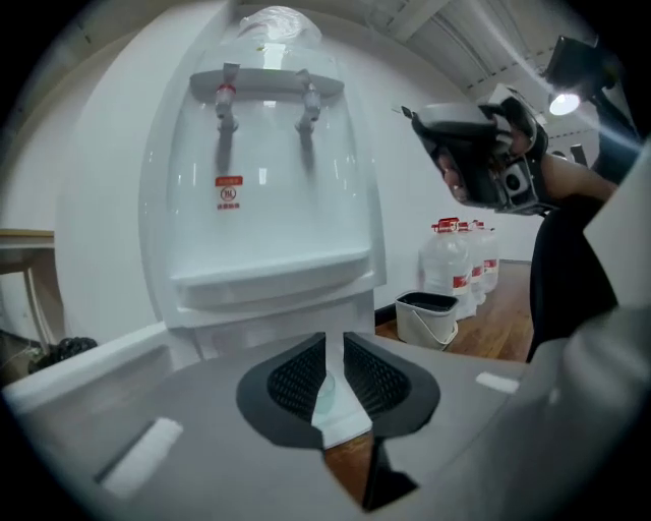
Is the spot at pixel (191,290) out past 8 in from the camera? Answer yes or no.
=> no
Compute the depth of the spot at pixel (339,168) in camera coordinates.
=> Along the camera's viewing axis, the spot at pixel (339,168) is 8.3 in out.
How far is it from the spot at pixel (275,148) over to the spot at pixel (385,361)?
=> The vector from the spot at pixel (275,148) to the spot at pixel (385,361) has a length of 10.1 in.
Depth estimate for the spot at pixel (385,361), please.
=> The range from the camera to the spot at pixel (385,361) is 2.7 in.
